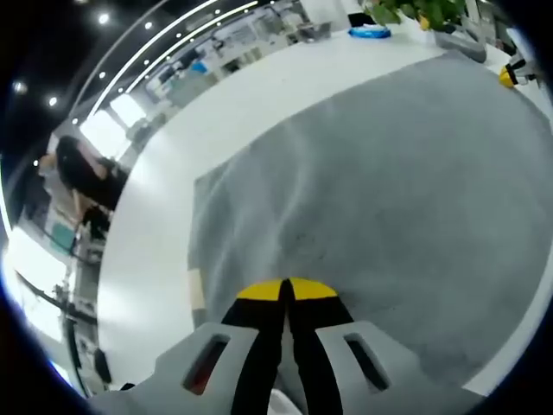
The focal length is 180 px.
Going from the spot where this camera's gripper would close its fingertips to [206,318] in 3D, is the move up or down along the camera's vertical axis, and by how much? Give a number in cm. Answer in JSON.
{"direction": "down", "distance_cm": 5.5}

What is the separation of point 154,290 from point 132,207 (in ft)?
1.12

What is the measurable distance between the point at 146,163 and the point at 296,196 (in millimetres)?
692

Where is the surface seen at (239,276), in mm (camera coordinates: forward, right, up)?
(143, -36, -62)

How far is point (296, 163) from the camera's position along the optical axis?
0.612 feet

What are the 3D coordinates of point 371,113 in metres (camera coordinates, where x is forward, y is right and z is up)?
(0.187, 0.107, 0.107)

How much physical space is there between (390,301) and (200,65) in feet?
10.71

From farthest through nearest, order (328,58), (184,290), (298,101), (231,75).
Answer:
(231,75), (328,58), (298,101), (184,290)

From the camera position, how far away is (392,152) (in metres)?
0.15

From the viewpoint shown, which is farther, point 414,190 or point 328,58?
point 328,58

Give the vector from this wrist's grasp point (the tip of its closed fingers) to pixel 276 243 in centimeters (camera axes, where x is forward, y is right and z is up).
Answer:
(2.0, -0.2, 1.7)

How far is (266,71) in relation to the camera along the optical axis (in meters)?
0.51

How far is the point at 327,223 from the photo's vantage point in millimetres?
138

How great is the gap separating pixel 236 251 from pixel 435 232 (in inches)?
6.51

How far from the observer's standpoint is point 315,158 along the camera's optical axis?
17.8 cm

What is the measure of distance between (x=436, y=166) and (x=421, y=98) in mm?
132

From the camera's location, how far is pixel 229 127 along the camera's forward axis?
33.2 centimetres

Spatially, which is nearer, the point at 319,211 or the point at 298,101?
the point at 319,211

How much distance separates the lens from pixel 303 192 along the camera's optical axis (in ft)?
0.53

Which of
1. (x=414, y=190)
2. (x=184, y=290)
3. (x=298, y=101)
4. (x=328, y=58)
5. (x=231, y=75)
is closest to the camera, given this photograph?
(x=414, y=190)

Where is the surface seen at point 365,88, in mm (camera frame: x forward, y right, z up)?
(224, 128, 175)

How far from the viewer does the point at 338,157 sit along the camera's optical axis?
16.8cm

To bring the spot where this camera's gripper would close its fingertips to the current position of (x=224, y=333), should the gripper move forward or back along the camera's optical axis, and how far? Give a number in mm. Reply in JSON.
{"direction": "back", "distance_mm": 68}

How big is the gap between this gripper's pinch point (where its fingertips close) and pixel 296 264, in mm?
14

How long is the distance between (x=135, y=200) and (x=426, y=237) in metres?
0.61

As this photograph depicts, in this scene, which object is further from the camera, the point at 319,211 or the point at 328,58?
the point at 328,58

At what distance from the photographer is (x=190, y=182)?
0.903 ft
